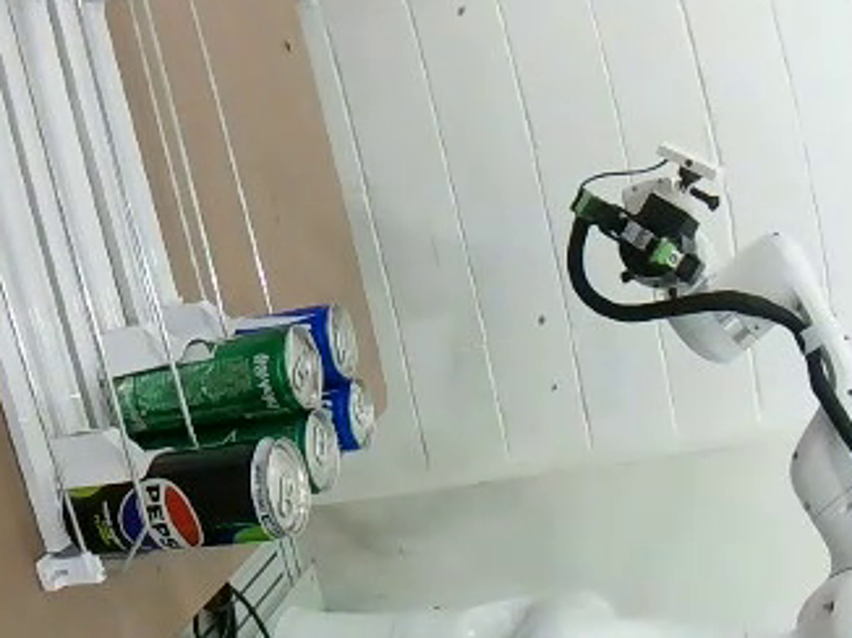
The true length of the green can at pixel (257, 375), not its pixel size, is 12.9 cm.
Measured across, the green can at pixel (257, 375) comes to 4.2 cm.
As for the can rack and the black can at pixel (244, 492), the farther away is the can rack.
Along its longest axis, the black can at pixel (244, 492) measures 13.8 cm.
